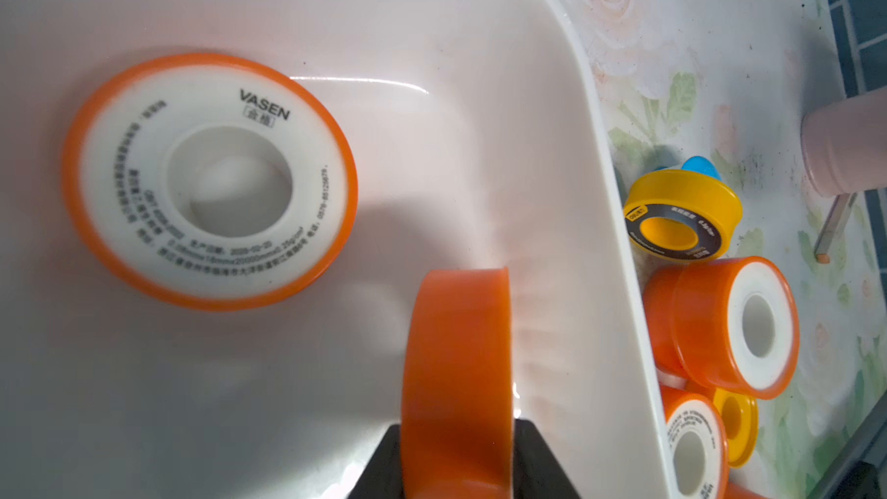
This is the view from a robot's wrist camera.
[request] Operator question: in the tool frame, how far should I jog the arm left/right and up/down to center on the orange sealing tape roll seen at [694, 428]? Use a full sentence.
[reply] The alignment correction needed for the orange sealing tape roll seen at [694, 428] in the end effector's frame is 13.8 cm right and 9.3 cm down.
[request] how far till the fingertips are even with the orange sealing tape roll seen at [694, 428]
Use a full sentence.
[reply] The forward distance from the fingertips along the gripper's axis to the orange sealing tape roll seen at [694, 428] is 6.3 cm.
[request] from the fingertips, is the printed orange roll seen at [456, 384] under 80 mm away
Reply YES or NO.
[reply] YES
